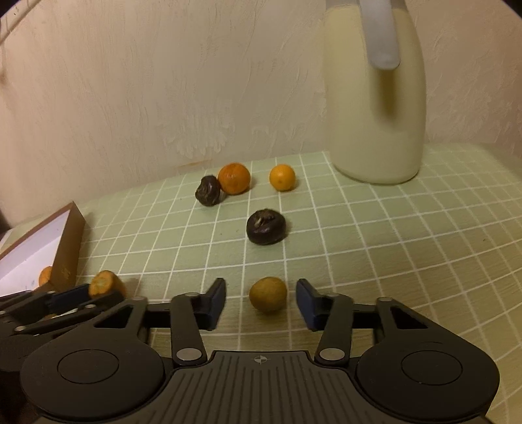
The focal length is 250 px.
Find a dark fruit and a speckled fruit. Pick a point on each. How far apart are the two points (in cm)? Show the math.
Dark fruit: pixel (265, 224), depth ~ 23.1 cm
Speckled fruit: pixel (267, 295), depth ~ 17.4 cm
Gap in the image plane ~ 5.2 cm
Depth gap = 23.1 - 17.4 = 5.7 cm
Total distance = sqrt(gap in the image plane**2 + depth gap**2) = sqrt(5.2**2 + 5.7**2) = 7.7 cm
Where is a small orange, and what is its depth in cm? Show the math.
Position in the image: (232, 177)
Edges: (228, 164), (240, 193)
Apparent size = sqrt((240 - 228)**2 + (193 - 164)**2) = 31 px
True size ~ 4.1 cm
Depth = focal length * true size / apparent size = 250 * 4.1 / 31 = 33.1 cm
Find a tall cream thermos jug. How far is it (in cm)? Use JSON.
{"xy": [374, 64], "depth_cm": 15.4}
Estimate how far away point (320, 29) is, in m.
0.267
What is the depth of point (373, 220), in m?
0.237
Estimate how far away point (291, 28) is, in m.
0.269
